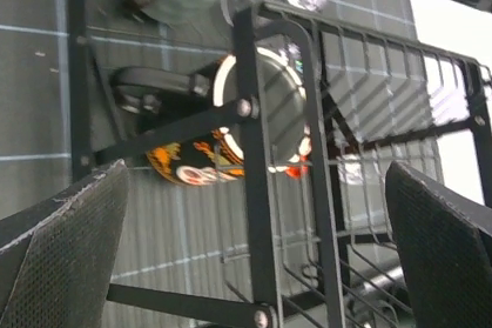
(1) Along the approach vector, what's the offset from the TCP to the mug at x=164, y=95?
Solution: The mug at x=164, y=95 is 0.168 m ahead.
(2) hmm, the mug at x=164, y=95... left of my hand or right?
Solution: My answer: left.
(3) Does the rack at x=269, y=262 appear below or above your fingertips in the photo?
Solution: In the photo, the rack at x=269, y=262 is below the fingertips.
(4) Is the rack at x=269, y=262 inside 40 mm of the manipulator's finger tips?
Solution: no
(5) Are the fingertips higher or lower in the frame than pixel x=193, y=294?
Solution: The fingertips are higher in the frame.
